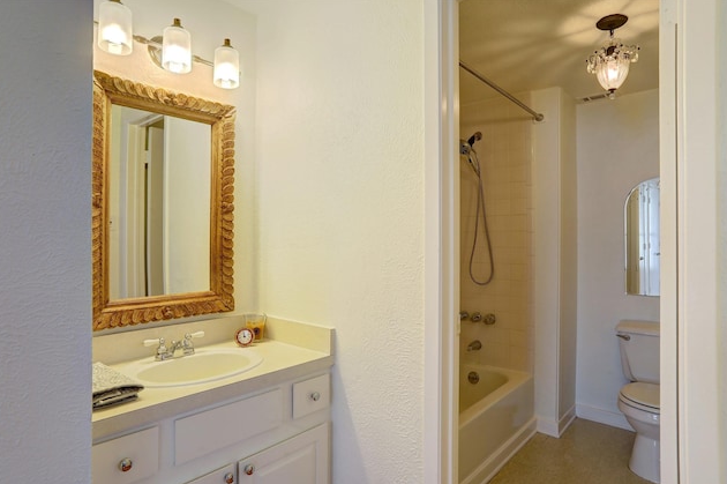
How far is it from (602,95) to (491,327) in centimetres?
182

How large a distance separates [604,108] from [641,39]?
35.8 inches

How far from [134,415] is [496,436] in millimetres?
1941

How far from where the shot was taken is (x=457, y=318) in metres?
1.48

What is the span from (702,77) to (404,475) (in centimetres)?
148

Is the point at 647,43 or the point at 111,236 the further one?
the point at 647,43

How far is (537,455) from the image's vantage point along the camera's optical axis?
253 centimetres

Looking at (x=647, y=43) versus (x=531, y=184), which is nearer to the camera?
(x=647, y=43)

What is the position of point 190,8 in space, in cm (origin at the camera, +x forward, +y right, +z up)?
(190, -79, 106)

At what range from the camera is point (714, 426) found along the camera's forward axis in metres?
0.92

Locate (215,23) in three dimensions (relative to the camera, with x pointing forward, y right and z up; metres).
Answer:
(1.98, -0.71, 1.04)

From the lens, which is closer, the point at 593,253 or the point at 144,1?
the point at 144,1

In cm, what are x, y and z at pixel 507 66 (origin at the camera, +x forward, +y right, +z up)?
(250, 86, 105)

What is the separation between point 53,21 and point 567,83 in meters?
2.94

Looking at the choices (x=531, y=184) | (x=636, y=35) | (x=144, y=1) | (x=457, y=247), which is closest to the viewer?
(x=457, y=247)

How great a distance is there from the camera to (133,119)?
172 centimetres

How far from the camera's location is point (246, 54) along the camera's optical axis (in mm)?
2095

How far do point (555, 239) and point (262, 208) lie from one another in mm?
1978

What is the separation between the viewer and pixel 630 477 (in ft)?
7.51

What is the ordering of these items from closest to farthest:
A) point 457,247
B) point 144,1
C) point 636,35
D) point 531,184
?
point 457,247
point 144,1
point 636,35
point 531,184

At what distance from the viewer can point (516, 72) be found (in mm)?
2588

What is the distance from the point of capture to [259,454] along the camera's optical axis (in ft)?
4.89

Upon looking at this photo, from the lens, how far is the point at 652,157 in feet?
9.27
